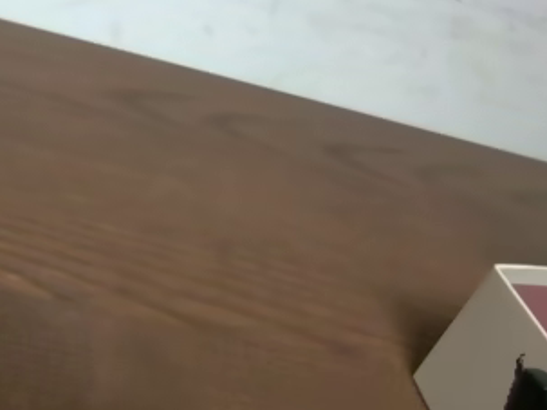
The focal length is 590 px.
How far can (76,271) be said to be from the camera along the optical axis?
328 mm

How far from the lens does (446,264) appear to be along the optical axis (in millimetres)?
460

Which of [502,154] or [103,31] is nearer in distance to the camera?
[103,31]

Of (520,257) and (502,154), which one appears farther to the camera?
(502,154)

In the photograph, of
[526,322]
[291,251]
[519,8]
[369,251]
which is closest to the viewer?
[526,322]

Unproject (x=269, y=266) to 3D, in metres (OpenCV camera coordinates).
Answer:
(-0.004, 0.040, 0.389)

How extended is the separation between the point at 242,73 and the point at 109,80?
0.147 metres

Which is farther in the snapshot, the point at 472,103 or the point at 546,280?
the point at 472,103

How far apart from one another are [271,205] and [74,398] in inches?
8.71

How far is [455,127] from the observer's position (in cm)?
66.4

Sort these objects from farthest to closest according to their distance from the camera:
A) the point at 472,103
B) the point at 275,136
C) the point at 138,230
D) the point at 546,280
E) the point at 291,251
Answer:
the point at 472,103
the point at 275,136
the point at 291,251
the point at 138,230
the point at 546,280

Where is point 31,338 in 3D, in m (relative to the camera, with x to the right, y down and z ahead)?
(-0.121, 0.067, 0.282)

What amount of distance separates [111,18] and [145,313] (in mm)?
355

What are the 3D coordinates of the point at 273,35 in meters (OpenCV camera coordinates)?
(-0.001, -0.170, 0.587)

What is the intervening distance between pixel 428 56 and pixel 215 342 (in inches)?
16.31

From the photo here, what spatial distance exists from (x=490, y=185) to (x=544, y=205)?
5.5 centimetres

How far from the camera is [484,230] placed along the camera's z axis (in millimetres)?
521

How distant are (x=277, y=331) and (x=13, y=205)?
180 mm

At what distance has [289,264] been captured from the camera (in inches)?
15.65

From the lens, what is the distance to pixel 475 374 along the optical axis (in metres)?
0.298

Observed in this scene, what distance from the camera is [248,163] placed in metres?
0.484

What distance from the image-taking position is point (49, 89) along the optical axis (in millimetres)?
478

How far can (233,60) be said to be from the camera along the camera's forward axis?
0.599 metres
